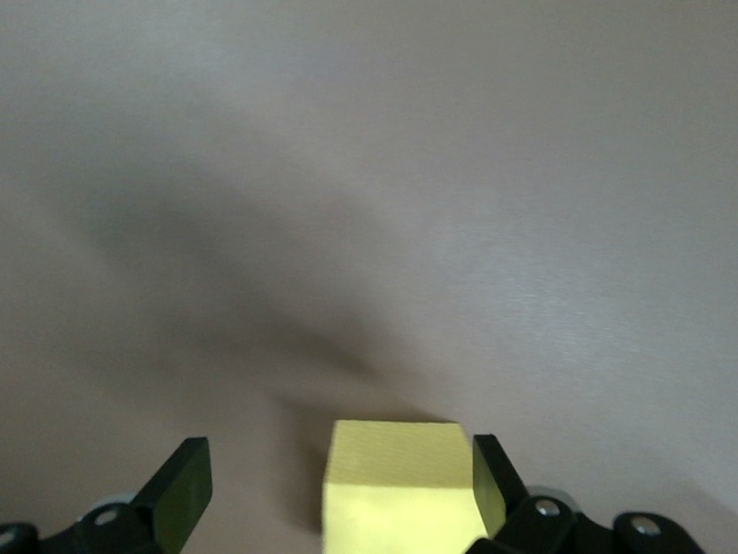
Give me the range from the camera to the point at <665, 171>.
206 mm.

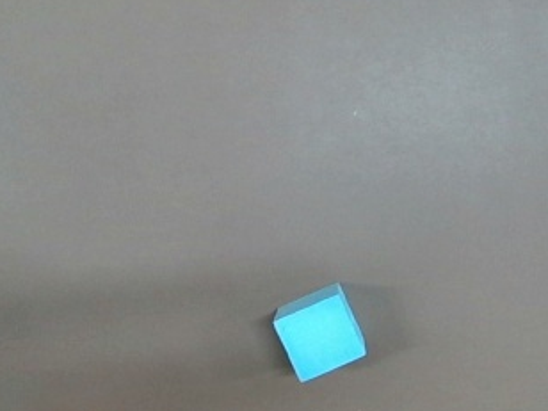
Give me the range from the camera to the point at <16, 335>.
659 mm.

